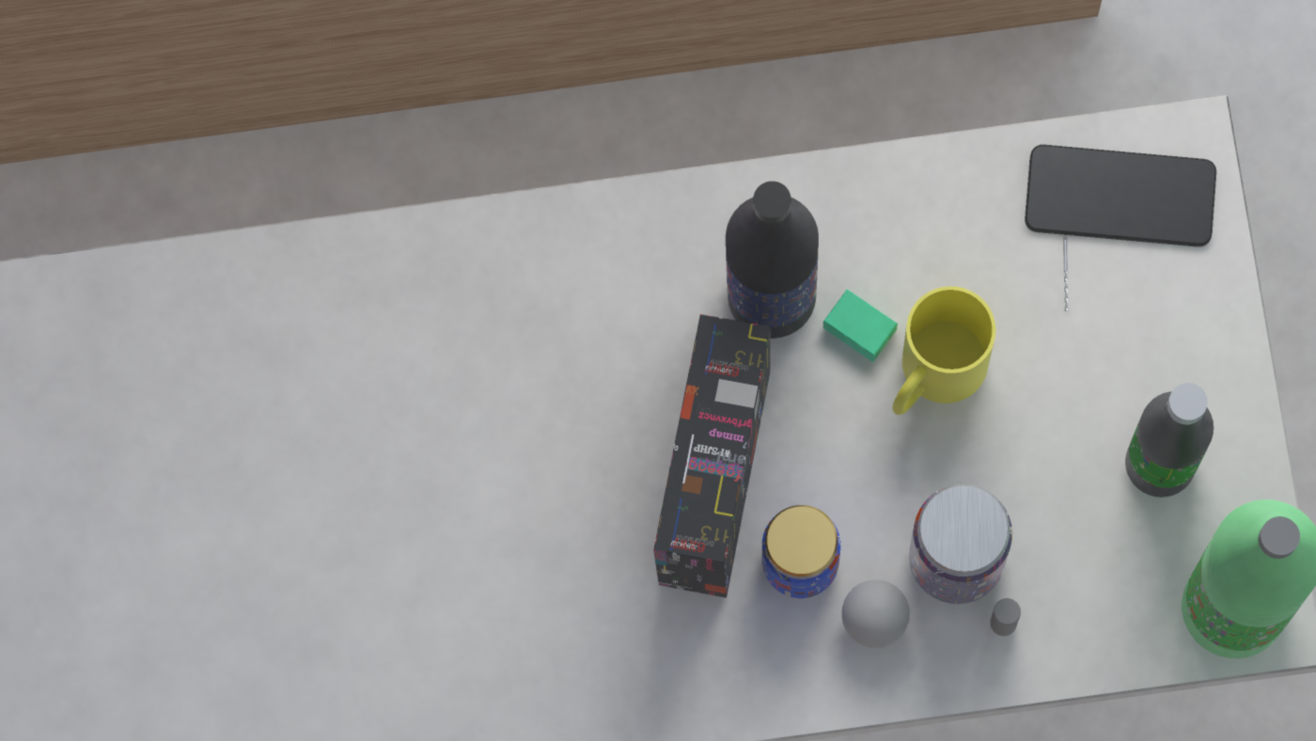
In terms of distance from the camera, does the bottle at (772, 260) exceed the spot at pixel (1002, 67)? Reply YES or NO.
NO.
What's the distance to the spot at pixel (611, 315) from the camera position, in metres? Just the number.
3.42
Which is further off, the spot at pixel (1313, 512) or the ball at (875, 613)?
spot at pixel (1313, 512)
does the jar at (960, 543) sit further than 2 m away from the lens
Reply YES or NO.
YES.
